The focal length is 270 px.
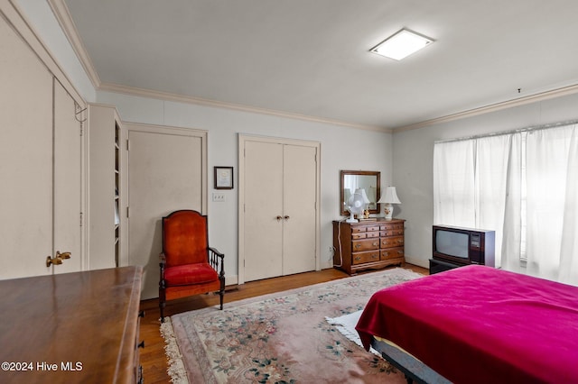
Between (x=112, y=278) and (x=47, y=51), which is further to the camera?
(x=47, y=51)

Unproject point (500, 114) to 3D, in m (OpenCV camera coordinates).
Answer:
(2.98, -1.10, 3.85)

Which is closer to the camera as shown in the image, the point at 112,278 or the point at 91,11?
the point at 112,278

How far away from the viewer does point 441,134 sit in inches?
181

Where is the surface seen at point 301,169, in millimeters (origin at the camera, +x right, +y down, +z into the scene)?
(201, -379, 4504)

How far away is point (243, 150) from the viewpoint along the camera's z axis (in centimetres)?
398

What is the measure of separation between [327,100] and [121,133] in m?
2.55

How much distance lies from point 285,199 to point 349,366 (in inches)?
103

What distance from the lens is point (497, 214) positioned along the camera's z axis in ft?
12.7

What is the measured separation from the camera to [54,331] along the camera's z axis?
609 mm

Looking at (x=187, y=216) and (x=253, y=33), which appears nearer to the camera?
(x=253, y=33)

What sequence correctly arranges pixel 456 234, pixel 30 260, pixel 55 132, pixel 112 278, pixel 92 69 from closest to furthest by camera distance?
1. pixel 112 278
2. pixel 30 260
3. pixel 55 132
4. pixel 92 69
5. pixel 456 234

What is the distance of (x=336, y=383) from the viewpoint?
1.92 m

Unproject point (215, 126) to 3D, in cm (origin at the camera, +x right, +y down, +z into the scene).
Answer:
(-102, -91, 381)

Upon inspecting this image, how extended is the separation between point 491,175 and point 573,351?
3.22 m

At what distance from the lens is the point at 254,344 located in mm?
2385

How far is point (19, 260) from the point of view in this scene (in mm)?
1267

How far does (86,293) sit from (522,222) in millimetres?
4612

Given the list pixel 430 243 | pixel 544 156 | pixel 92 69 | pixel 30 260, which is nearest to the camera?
pixel 30 260

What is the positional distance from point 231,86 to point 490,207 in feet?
12.9

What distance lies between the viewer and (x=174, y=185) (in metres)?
3.55

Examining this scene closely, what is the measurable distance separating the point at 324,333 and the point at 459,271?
1377 millimetres

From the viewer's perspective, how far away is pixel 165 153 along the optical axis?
350 cm
